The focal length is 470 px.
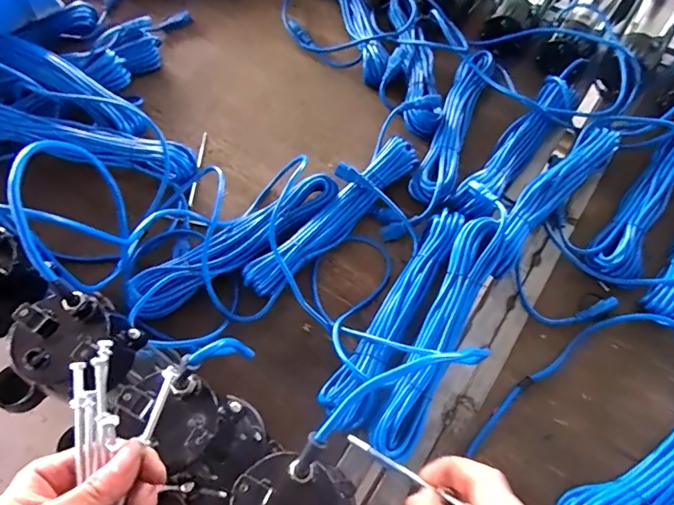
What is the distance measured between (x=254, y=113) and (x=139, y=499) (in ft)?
2.35

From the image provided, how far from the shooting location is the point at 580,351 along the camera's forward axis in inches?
26.81

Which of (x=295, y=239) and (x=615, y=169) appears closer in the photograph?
(x=295, y=239)

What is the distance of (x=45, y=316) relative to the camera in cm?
42.3

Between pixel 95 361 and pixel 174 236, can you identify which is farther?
pixel 174 236

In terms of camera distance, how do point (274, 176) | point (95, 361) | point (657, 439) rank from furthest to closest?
point (274, 176) → point (657, 439) → point (95, 361)

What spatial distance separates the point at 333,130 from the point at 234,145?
0.18 meters

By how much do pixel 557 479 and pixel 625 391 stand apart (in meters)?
0.16

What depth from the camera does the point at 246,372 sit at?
24.99 inches

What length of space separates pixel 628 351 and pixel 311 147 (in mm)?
595

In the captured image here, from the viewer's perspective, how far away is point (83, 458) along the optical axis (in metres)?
0.29

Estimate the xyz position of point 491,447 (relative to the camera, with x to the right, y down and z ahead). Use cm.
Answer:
(20.4, 25.9, 62.5)

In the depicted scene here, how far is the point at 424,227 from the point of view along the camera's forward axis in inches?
28.95

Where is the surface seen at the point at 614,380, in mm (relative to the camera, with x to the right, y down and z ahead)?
(388, 180, 661)

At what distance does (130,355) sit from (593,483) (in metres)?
0.57

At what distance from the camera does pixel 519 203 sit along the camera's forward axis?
0.74 meters

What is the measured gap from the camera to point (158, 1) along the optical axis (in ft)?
3.25

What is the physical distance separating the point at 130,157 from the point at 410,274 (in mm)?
468

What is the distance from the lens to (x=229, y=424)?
443 millimetres

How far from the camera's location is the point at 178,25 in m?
0.97

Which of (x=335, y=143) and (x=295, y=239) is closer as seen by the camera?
(x=295, y=239)

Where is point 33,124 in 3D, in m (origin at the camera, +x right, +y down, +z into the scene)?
(-0.462, -0.195, 0.721)

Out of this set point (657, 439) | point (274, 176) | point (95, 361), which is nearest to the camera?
point (95, 361)
